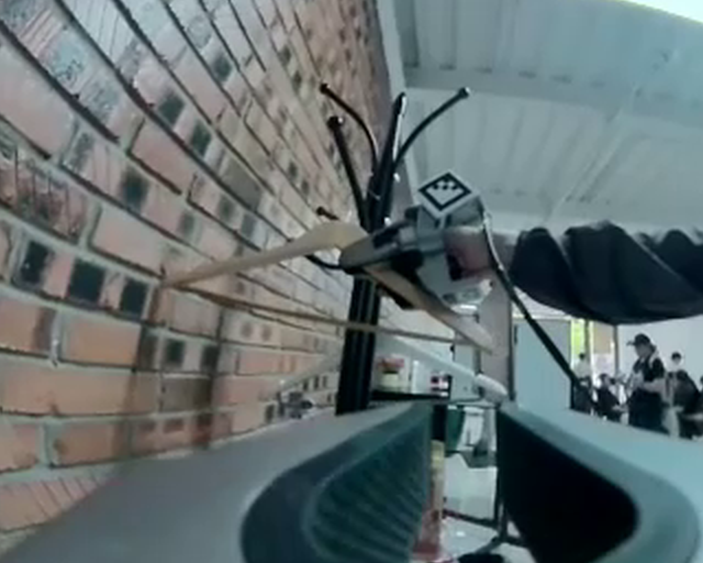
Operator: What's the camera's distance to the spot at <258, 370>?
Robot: The distance between the lens and the spot at <258, 370> is 73 cm.
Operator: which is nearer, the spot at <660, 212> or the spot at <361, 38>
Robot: Measured from the camera, the closer of the spot at <660, 212> and the spot at <361, 38> is the spot at <361, 38>.
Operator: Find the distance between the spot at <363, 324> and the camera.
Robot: The camera sees the spot at <363, 324> at a depth of 51 cm.
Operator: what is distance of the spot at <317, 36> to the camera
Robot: The camera sees the spot at <317, 36> at a depth of 72 cm.
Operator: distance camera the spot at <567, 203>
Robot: Looking through the camera, the spot at <567, 203> is about 279 cm away.
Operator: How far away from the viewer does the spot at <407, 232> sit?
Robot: The picture puts the spot at <407, 232> at a depth of 39 cm.
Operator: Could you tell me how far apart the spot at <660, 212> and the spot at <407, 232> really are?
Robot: The real-world distance between the spot at <660, 212> and the spot at <407, 232> is approximately 381 cm.
